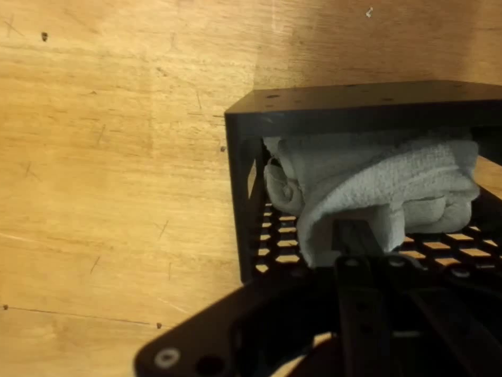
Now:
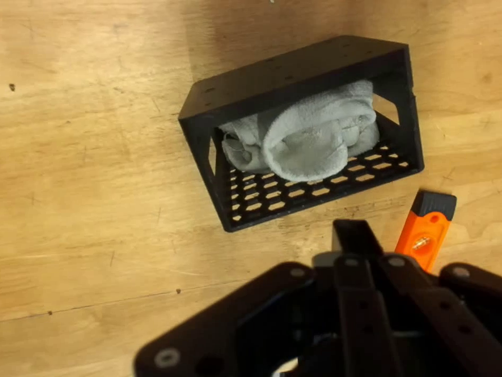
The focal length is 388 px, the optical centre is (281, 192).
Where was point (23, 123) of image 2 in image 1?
[44, 81]
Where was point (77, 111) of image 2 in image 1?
[107, 84]
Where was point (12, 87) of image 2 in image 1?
[44, 36]
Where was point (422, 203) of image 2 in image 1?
hidden
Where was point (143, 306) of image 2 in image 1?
[113, 331]
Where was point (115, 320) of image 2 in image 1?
[76, 338]
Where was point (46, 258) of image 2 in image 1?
[21, 242]
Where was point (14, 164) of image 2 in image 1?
[19, 125]
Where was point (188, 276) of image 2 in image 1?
[175, 311]
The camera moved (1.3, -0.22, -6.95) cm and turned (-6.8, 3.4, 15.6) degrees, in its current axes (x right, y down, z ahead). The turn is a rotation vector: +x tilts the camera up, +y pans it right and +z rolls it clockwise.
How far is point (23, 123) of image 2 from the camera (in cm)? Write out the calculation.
Same point in image 1: (44, 81)
Lens distortion: small
Without the rotation = (44, 81) rotated by (6.8, -3.4, -15.6) degrees = (-27, 102)
Shift in x = -27 − 23 = -50 px
Pixels from centre = -27 − 281 = -308 px
Depth = (focal length × move right − pixels from centre × move ahead) ÷ shift = (388 × 1.3 − (-308) × (-6.95)) ÷ (-50) = (504.4 − 2140.6) ÷ (-50) = -1636.2 ÷ (-50) = 32.7 cm
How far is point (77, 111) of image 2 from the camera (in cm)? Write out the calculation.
Same point in image 1: (107, 84)
Lens distortion: small
Without the rotation = (107, 84) rotated by (6.8, -3.4, -15.6) degrees = (41, 87)
Shift in x = 41 − 77 = -36 px
Pixels from centre = 41 − 281 = -240 px
Depth = (focal length × move right − pixels from centre × move ahead) ÷ shift = (388 × 1.3 − (-240) × (-6.95)) ÷ (-36) = (504.4 − 1668) ÷ (-36) = -1163.6 ÷ (-36) = 32.3 cm
